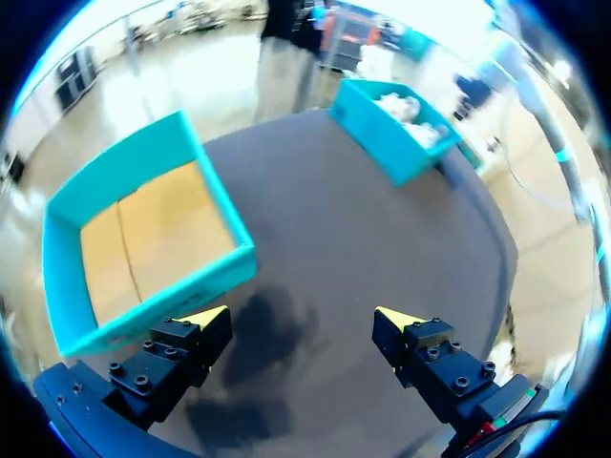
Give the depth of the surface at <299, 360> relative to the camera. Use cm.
28.6cm.
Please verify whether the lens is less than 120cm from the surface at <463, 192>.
Yes.
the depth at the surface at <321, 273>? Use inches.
13.9in.
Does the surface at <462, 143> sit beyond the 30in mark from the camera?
Yes.
